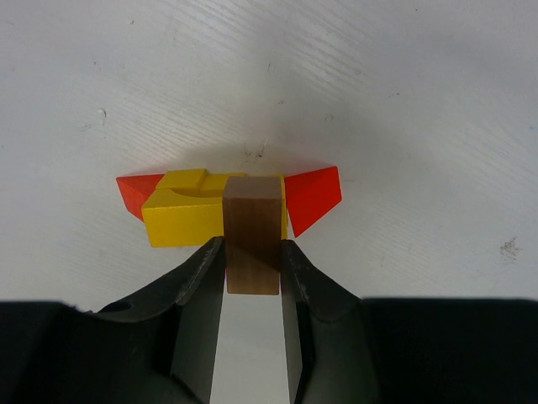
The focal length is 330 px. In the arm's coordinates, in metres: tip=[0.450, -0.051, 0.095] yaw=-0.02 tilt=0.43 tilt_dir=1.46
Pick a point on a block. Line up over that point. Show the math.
Block: at (250, 198)
Spot straight below the gripper: (253, 244)
Offset right in the picture ≈ 0.000 m
Offset up in the picture ≈ 0.025 m
Picture right, in the arm's axes = (cos(yaw), sin(yaw)) = (cos(-0.02), sin(-0.02)) = (1.000, -0.020)
Picture up, in the arm's axes = (-sin(yaw), cos(yaw)) = (0.020, 1.000)
Move = offset right × picture right + offset up × picture up = 0.000 × (1.000, -0.020) + 0.025 × (0.020, 1.000) = (0.001, 0.025) m
Target = tip + move = (0.450, -0.051) + (0.001, 0.025) = (0.451, -0.026) m
Length of the move = √(0.001² + 0.025²) = 0.025 m
Lined up to begin with (within 0.02 m)? 0.025 ≥ 0.02, so no
